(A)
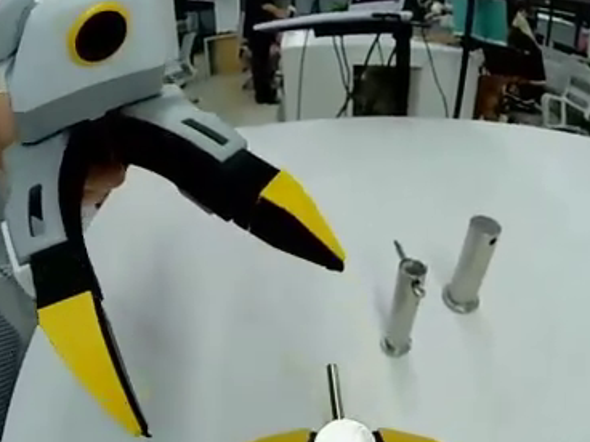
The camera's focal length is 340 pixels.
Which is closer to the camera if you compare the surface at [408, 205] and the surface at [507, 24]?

surface at [408, 205]

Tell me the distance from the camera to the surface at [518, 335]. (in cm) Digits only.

17.7

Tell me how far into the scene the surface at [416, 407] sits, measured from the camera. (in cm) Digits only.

14.9

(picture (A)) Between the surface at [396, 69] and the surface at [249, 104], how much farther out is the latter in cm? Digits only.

271.5

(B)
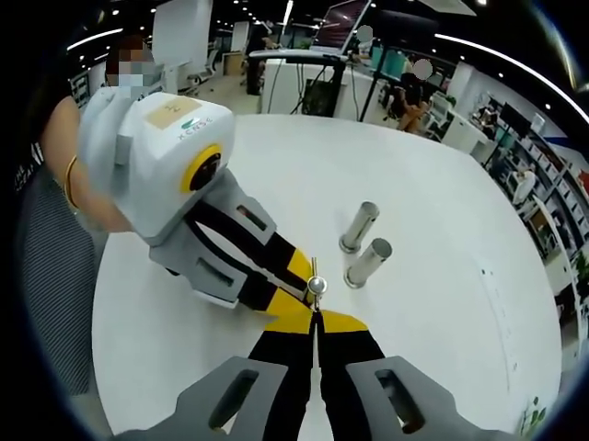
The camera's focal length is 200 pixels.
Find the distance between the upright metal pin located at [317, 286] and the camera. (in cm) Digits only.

13.2

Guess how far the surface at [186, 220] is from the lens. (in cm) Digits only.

10.8

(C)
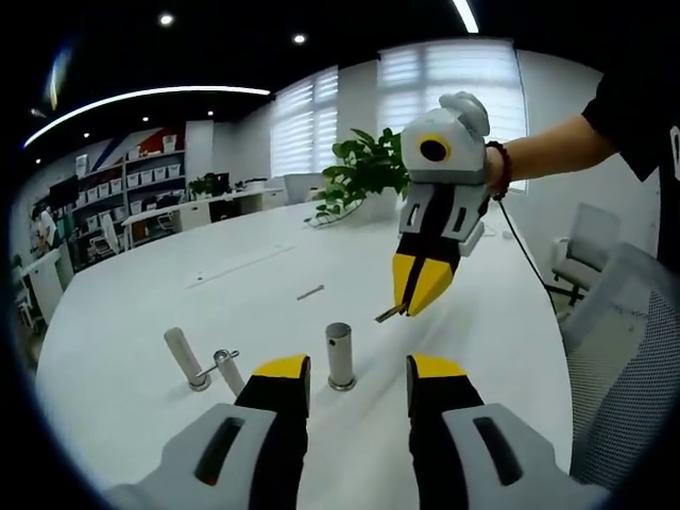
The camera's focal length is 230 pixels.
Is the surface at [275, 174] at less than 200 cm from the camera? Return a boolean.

false

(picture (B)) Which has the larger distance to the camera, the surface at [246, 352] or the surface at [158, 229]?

surface at [246, 352]

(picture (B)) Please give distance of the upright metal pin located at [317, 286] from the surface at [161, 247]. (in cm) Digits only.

10.6

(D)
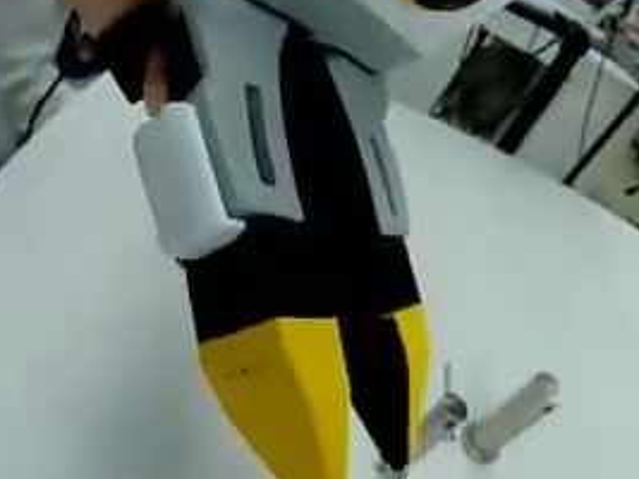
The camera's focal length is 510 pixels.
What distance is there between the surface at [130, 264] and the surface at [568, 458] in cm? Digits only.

29.1

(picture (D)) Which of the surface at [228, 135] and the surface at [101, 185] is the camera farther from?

surface at [101, 185]

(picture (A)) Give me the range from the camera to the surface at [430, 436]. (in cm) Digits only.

13.5

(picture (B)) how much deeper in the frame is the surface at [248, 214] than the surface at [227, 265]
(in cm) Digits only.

2.5

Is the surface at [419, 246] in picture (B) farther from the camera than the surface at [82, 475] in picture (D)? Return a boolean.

true

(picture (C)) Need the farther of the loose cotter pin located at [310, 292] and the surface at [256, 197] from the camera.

surface at [256, 197]

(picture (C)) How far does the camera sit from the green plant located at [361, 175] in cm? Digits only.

76.2

